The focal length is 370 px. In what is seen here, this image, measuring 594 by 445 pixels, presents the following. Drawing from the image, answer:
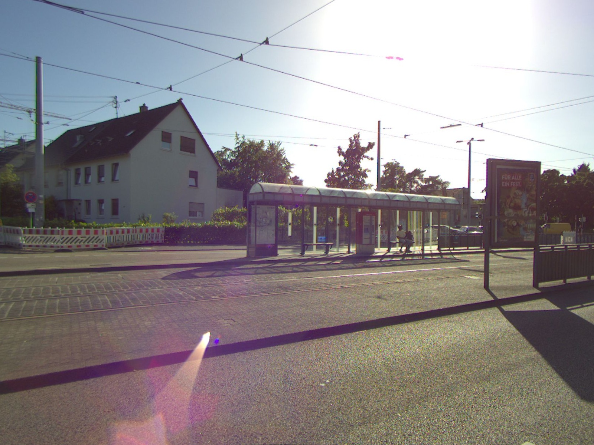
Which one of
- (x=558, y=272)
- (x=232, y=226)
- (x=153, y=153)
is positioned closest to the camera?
(x=558, y=272)

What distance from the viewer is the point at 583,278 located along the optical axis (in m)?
10.2

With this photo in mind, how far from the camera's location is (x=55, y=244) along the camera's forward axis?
1727cm

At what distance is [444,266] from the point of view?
1309 cm

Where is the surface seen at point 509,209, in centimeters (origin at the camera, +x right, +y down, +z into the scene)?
(493, -28, 871)

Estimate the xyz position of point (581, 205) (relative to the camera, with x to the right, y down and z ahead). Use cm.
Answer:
(5716, -328, 7617)

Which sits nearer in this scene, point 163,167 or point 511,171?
point 511,171

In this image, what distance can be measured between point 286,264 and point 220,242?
39.0 feet

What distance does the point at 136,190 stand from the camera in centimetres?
2798

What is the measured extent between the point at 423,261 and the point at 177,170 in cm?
2349

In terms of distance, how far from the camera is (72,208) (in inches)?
1262

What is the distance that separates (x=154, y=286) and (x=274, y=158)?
49638mm

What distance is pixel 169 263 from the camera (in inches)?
461

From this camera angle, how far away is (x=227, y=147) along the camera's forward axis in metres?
59.8

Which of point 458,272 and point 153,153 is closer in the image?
point 458,272

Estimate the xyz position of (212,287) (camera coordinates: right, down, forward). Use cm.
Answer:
(-187, 138, 793)

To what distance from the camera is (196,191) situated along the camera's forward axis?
109ft

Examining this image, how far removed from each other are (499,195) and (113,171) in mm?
28568

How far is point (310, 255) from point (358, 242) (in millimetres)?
4013

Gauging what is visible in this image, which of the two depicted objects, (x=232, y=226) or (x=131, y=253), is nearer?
(x=131, y=253)

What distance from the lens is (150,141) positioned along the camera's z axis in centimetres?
2902

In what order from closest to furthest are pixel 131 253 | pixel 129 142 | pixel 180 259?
pixel 180 259
pixel 131 253
pixel 129 142

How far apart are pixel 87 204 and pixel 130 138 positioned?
8154mm
